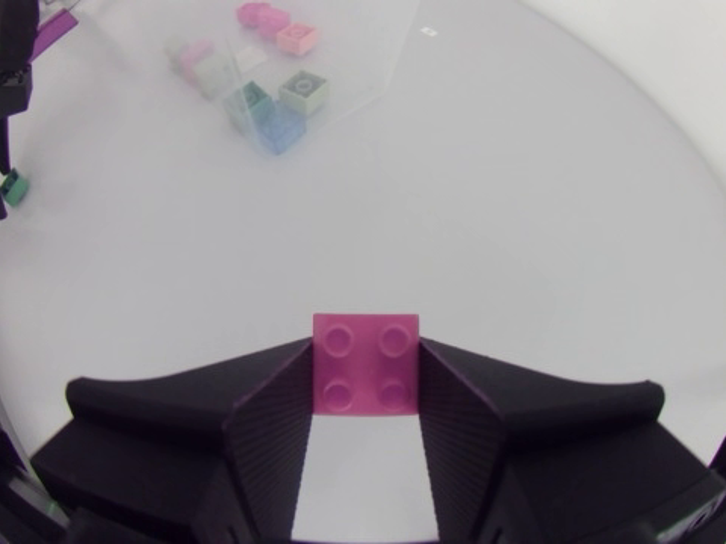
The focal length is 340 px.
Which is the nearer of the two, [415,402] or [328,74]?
[415,402]

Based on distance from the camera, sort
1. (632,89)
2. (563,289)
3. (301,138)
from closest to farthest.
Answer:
(563,289) → (301,138) → (632,89)

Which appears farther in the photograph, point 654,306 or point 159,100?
point 159,100

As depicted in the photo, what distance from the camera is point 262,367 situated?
2.68 inches

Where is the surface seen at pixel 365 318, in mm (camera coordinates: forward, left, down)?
(102, -1, 14)

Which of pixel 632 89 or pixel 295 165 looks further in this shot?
pixel 632 89

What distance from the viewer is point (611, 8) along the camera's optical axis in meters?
0.306

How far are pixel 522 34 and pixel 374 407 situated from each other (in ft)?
1.675

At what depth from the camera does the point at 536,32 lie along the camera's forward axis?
37.2 centimetres

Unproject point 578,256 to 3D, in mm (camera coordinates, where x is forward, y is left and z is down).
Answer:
(248, -181, -11)

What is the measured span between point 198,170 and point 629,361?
0.394 metres

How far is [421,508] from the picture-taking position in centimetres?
18.2

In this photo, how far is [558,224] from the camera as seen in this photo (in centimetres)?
25.7

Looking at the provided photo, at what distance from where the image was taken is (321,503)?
179mm

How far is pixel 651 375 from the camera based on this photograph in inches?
8.59

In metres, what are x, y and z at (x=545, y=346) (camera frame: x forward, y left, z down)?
(0.222, -0.132, 0.056)

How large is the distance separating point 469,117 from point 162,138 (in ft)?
0.933

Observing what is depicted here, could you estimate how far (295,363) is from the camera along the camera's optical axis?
0.081m

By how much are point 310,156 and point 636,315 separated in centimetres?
31.5

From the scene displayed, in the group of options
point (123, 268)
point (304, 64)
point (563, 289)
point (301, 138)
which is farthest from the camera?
point (301, 138)

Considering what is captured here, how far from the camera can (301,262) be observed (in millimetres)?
229

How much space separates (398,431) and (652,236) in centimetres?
31.9

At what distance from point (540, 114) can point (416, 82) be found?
138mm
